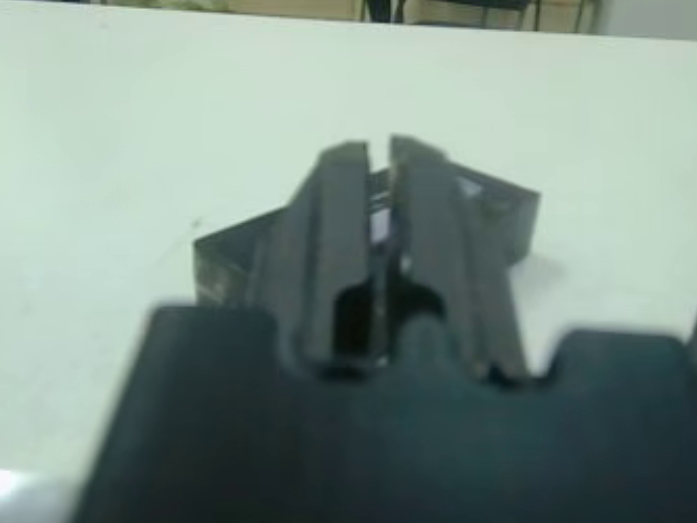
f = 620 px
Input: please estimate depth for the point at (269, 9)
Options: 63.6 inches | 96.9 inches
Output: 96.9 inches
Input: Is it the point at (521, 85) or the point at (572, 3) that's closer to the camera?
Options: the point at (521, 85) | the point at (572, 3)
Output: the point at (521, 85)
Input: How far away does the point at (660, 250) sit from the point where this was shot?
Options: 24.0 inches | 9.5 inches | 5.9 inches | 15.1 inches
Output: 9.5 inches
Input: Has the point at (55, 410) got more than 10 inches of space between it and the camera?
Options: Yes | No
Output: No
Input: Compute the depth of the point at (156, 32) in camera coordinates.
Options: 13.0 inches | 22.0 inches
Output: 22.0 inches
Input: Where along the depth axis is the point at (313, 91), counting from the camera?
Options: 8.4 inches | 16.4 inches | 32.0 inches
Output: 16.4 inches
Input: How far is it from the point at (55, 410) over to the point at (660, 250)?
Options: 3.9 inches | 1.8 inches | 8.5 inches
Output: 8.5 inches
